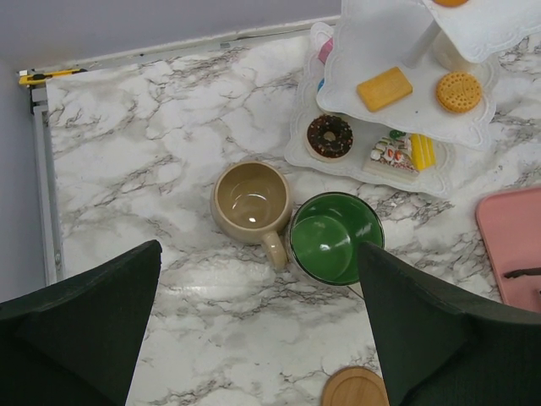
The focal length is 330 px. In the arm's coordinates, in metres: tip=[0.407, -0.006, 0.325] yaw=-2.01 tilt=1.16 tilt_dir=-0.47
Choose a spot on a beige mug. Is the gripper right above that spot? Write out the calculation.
Beige mug: pixel (250, 202)
Going straight down, the gripper lands at: (253, 286)
Gap right in the picture ≈ -0.005 m
Gap up in the picture ≈ 0.110 m
Picture right, in the arm's axes = (cos(yaw), sin(yaw)) = (cos(-2.01), sin(-2.01)) = (-0.425, -0.905)
Picture up, in the arm's axes = (-sin(yaw), cos(yaw)) = (0.905, -0.425)
Move = gap right × picture right + gap up × picture up = -0.005 × (-0.425, -0.905) + 0.110 × (0.905, -0.425) = (0.102, -0.042) m
New position = tip + move = (0.407, -0.006) + (0.102, -0.042) = (0.509, -0.048) m
Distance to move = √(0.102² + (-0.042)²) = 0.110 m
Lined up (within 0.02 m)? 0.110 ≥ 0.02, so no
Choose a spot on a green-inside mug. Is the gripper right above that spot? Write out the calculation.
Green-inside mug: pixel (330, 226)
Going straight down, the gripper lands at: (253, 286)
Gap right in the picture ≈ 0.102 m
Gap up in the picture ≈ 0.079 m
Picture right, in the arm's axes = (cos(yaw), sin(yaw)) = (cos(-2.01), sin(-2.01)) = (-0.425, -0.905)
Picture up, in the arm's axes = (-sin(yaw), cos(yaw)) = (0.905, -0.425)
Move = gap right × picture right + gap up × picture up = 0.102 × (-0.425, -0.905) + 0.079 × (0.905, -0.425) = (0.028, -0.126) m
New position = tip + move = (0.407, -0.006) + (0.028, -0.126) = (0.435, -0.132) m
Distance to move = √(0.028² + (-0.126)²) = 0.129 m
Lined up (within 0.02 m)? 0.129 ≥ 0.02, so no
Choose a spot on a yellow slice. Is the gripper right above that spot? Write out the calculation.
Yellow slice: pixel (423, 156)
Going straight down, the gripper lands at: (253, 286)
Gap right in the picture ≈ 0.245 m
Gap up in the picture ≈ 0.182 m
Picture right, in the arm's axes = (cos(yaw), sin(yaw)) = (cos(-2.01), sin(-2.01)) = (-0.425, -0.905)
Picture up, in the arm's axes = (-sin(yaw), cos(yaw)) = (0.905, -0.425)
Move = gap right × picture right + gap up × picture up = 0.245 × (-0.425, -0.905) + 0.182 × (0.905, -0.425) = (0.061, -0.299) m
New position = tip + move = (0.407, -0.006) + (0.061, -0.299) = (0.468, -0.305) m
Distance to move = √(0.061² + (-0.299)²) = 0.305 m
Lined up (within 0.02 m)? 0.305 ≥ 0.02, so no
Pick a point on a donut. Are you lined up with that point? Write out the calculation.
Donut: pixel (330, 135)
Going straight down, the gripper lands at: (253, 286)
Gap right in the picture ≈ 0.107 m
Gap up in the picture ≈ 0.210 m
Picture right, in the arm's axes = (cos(yaw), sin(yaw)) = (cos(-2.01), sin(-2.01)) = (-0.425, -0.905)
Picture up, in the arm's axes = (-sin(yaw), cos(yaw)) = (0.905, -0.425)
Move = gap right × picture right + gap up × picture up = 0.107 × (-0.425, -0.905) + 0.210 × (0.905, -0.425) = (0.145, -0.186) m
New position = tip + move = (0.407, -0.006) + (0.145, -0.186) = (0.552, -0.192) m
Distance to move = √(0.145² + (-0.186)²) = 0.236 m
Lined up (within 0.02 m)? 0.236 ≥ 0.02, so no
